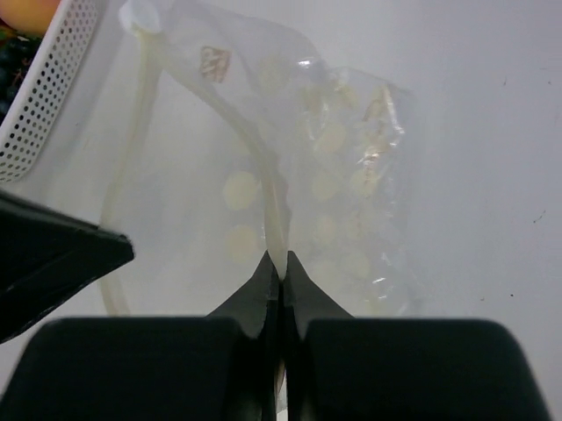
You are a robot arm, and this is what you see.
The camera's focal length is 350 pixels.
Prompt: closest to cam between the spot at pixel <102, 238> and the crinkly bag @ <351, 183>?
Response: the spot at pixel <102, 238>

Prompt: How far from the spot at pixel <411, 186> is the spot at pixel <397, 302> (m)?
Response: 0.146 m

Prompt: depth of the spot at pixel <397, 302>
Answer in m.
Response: 0.412 m

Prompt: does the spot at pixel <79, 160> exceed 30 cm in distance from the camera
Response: yes

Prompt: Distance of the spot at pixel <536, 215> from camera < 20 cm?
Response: no

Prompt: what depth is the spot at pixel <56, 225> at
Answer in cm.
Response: 16.4 cm

